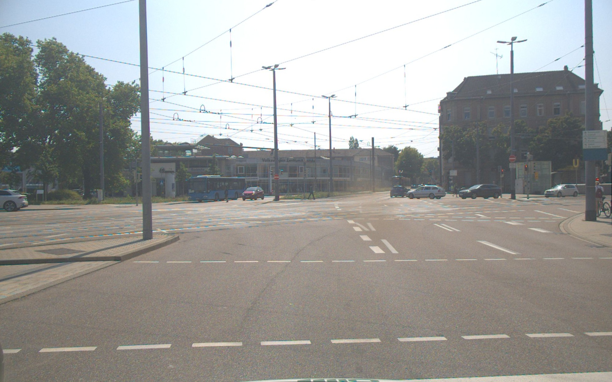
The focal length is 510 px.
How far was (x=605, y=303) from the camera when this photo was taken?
6999 mm

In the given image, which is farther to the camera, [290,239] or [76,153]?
[76,153]

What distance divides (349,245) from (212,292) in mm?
6828

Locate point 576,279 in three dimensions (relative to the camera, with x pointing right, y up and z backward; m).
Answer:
(4.58, -1.51, -8.89)

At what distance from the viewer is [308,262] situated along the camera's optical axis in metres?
10.8

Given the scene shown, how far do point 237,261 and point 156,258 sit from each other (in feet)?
5.92

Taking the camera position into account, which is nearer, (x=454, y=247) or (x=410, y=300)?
(x=410, y=300)

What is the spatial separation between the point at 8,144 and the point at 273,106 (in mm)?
33535

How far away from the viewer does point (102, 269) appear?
9.65 metres

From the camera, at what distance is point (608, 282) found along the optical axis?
27.8 ft

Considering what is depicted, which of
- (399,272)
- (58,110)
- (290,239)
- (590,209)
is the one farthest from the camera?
(58,110)

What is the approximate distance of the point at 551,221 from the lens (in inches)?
873

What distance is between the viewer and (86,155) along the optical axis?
6845cm

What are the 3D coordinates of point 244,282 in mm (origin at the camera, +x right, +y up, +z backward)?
(-1086, -1472, -8414)

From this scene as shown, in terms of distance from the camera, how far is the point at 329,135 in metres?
77.2

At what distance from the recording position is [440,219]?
23.3m

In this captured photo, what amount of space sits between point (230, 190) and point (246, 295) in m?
60.2

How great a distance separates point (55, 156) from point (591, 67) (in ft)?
198

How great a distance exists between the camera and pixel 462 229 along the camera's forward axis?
735 inches

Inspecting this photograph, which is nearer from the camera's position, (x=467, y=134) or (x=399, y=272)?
(x=399, y=272)

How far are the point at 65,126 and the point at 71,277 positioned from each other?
192ft

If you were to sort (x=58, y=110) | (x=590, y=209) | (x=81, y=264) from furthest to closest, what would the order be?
(x=58, y=110) → (x=590, y=209) → (x=81, y=264)

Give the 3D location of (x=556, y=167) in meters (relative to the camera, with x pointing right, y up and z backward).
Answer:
(37.56, 2.91, -78.90)
